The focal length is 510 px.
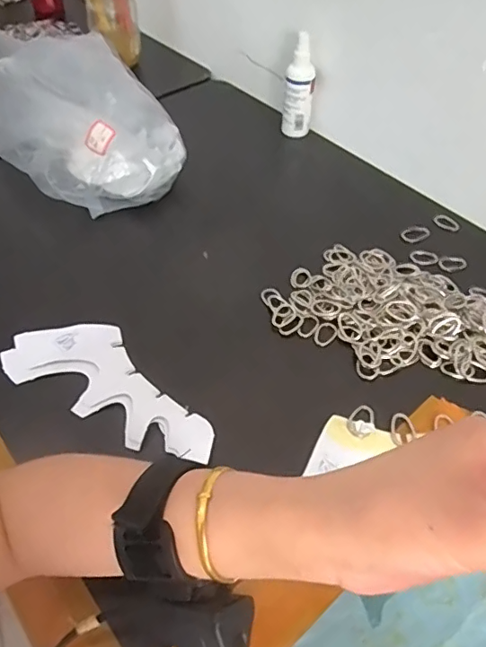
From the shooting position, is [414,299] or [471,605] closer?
[471,605]

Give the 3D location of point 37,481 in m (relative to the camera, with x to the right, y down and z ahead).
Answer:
(-0.127, 0.097, 0.308)

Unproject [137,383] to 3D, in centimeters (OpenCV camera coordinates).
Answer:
(-9.5, 5.4, 45.4)

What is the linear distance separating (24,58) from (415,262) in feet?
1.789

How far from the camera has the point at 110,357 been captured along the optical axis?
469mm

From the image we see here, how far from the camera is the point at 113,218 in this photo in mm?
613

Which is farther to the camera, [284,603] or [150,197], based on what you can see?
[150,197]

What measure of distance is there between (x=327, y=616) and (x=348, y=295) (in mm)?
285

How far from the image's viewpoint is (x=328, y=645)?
1.105ft

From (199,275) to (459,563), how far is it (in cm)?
40.7

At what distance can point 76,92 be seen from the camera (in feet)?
2.030

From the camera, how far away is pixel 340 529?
0.656ft

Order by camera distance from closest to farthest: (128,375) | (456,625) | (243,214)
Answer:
(456,625) → (128,375) → (243,214)

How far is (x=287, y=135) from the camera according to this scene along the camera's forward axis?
725 millimetres

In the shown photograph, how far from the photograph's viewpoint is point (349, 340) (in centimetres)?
49.2

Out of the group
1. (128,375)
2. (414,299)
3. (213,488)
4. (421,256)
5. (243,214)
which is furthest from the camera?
(243,214)

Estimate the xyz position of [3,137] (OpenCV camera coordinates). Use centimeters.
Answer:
(-29.5, -22.9, 61.0)

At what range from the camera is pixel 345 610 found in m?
0.349

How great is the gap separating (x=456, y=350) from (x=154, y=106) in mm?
459

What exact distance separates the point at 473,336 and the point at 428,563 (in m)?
0.342

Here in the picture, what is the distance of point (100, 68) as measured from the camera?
613 millimetres

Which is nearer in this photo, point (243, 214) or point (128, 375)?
point (128, 375)

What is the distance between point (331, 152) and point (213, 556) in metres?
0.642
